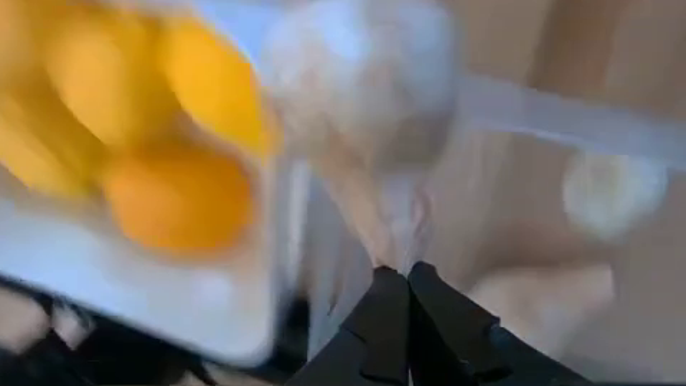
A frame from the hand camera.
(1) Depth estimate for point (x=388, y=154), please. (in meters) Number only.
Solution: 0.108
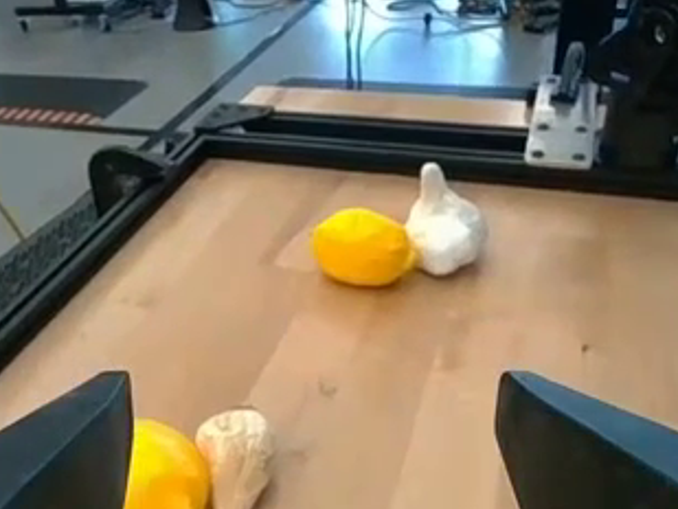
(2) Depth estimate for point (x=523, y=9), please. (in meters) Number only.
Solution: 4.056
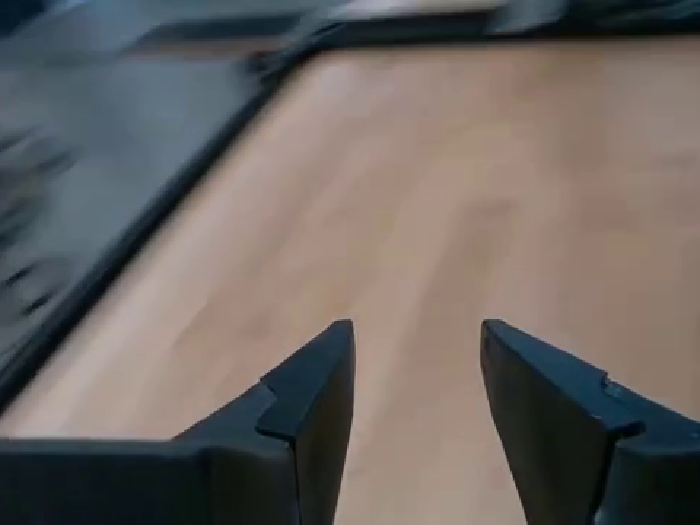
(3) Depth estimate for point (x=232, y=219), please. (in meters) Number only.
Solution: 0.495
